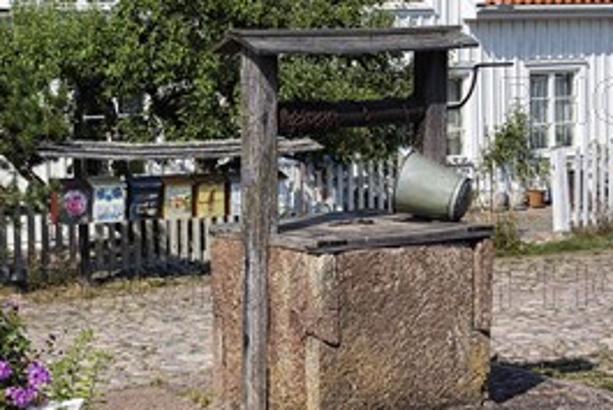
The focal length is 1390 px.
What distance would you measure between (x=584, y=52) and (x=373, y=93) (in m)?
7.43

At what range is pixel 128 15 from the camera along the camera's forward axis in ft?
47.8

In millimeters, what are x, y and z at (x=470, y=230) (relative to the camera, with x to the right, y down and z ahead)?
(869, 134, 7401)

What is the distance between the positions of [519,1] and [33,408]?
16679 millimetres

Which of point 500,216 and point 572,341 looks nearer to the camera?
point 572,341

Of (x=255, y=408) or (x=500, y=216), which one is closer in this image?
(x=255, y=408)

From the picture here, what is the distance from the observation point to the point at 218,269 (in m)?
7.67

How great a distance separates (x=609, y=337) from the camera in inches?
430

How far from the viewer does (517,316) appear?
39.5ft

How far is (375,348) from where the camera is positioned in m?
7.15

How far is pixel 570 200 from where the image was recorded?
18.4m

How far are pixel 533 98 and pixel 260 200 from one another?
15.4 m

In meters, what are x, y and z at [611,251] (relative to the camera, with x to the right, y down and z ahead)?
(3.61, 0.54, 16.60)

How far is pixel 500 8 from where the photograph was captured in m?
21.2

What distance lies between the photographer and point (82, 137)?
14.6 m

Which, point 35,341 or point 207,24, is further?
point 207,24

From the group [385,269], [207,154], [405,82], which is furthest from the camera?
[405,82]

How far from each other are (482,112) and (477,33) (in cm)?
120

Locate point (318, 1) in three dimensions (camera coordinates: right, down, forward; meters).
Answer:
(0.14, -2.38, 16.21)

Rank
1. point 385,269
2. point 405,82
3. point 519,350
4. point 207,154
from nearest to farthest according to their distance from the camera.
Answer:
point 385,269 → point 519,350 → point 207,154 → point 405,82

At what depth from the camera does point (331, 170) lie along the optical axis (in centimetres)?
1714

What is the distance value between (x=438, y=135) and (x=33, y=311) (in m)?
5.99

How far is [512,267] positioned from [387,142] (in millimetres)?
3247
